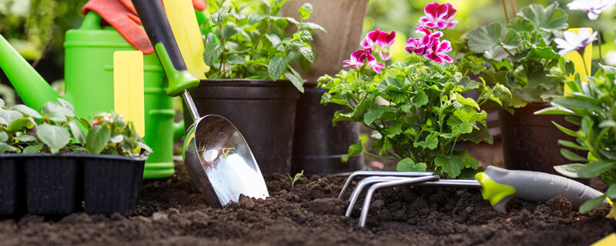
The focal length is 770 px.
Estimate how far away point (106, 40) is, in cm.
94.1
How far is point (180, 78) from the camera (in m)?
0.865
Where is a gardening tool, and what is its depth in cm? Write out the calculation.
Position in the image: (486, 182)
Edge pixels: (343, 187), (608, 201)
Span in the image = √((608 − 343)² + (201 − 187)²) = 265 px
Actual span ≈ 27.0 cm
Distance = focal length × actual span ÷ span in the image = 770 × 27.0 ÷ 265 = 78.5 cm
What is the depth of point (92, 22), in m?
0.956
